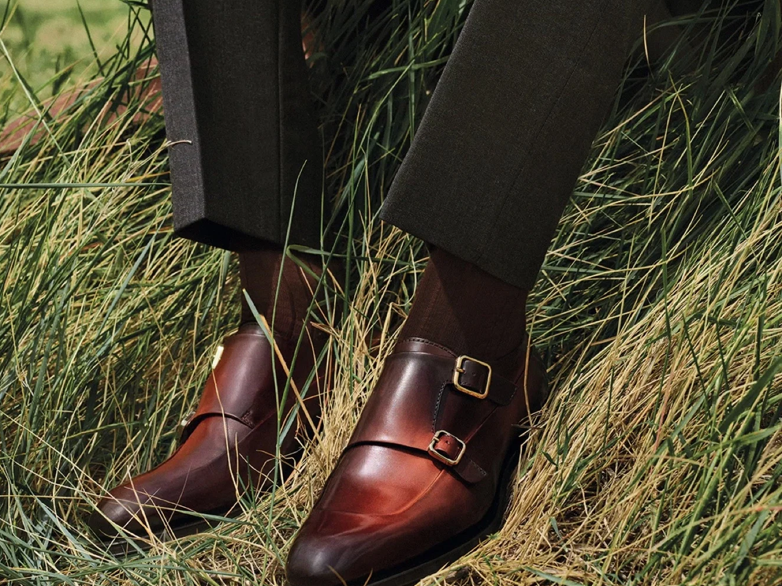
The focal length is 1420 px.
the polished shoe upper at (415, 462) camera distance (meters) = 1.03
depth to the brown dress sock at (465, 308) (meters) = 1.06
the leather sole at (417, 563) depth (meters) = 1.01
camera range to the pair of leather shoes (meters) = 1.03
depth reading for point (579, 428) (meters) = 1.07
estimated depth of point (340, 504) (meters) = 1.02
